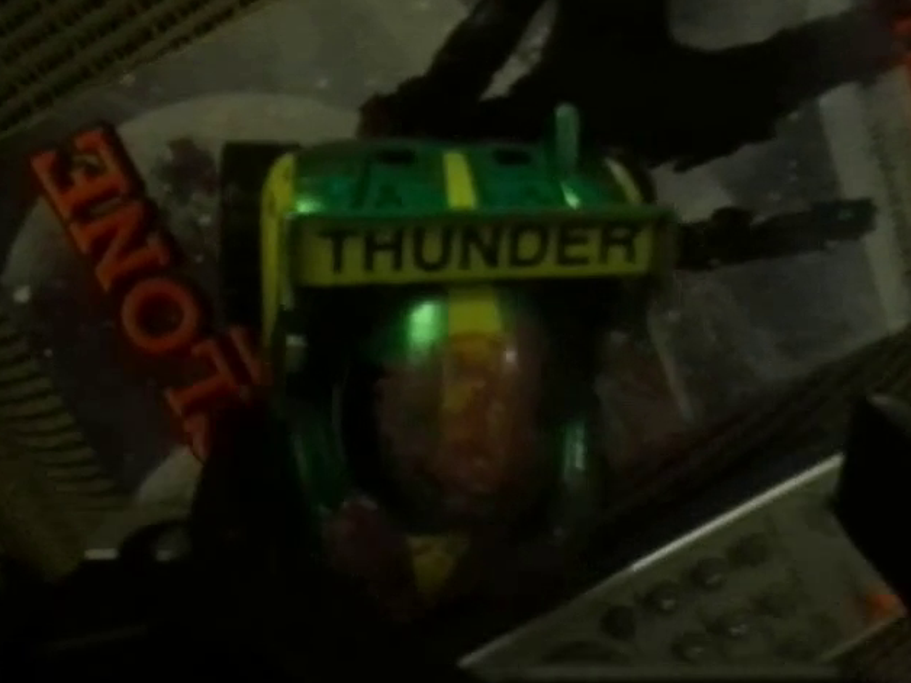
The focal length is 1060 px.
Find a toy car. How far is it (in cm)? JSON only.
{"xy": [448, 263], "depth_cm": 14.4}
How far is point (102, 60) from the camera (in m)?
0.199
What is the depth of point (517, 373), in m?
0.149
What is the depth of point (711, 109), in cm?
17.8
